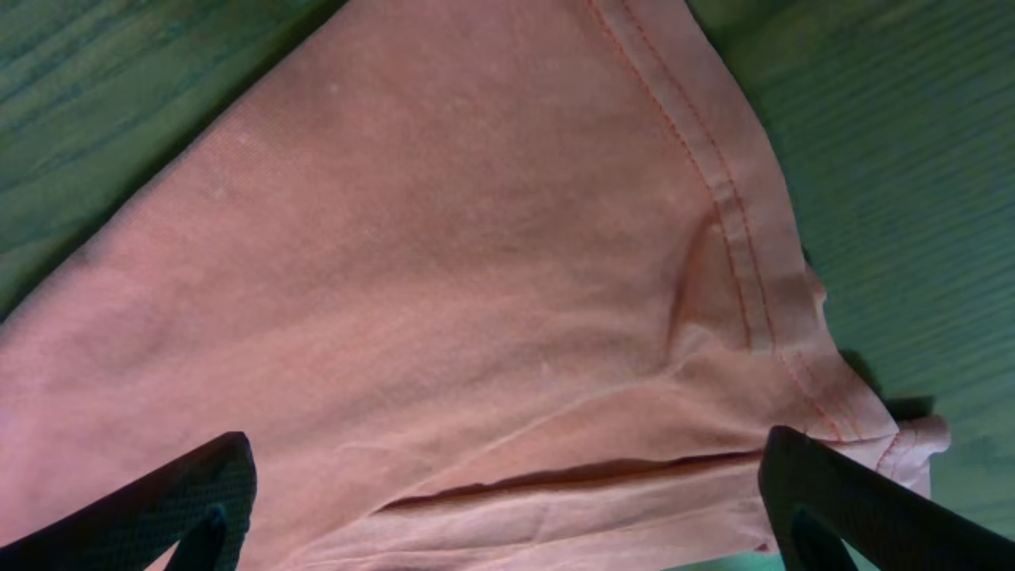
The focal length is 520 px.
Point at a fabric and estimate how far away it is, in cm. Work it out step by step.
Position in the image: (452, 278)
Edges: (40, 287), (817, 283)
Size in the image = √((817 − 40)² + (287 − 283)²) = 777 px
Physical size ≈ 24.7 cm
Depth = focal length × physical size / size in the image = 520 × 24.7 / 777 = 16.5 cm
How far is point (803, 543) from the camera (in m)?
0.08
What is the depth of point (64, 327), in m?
0.17
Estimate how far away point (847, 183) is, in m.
0.15
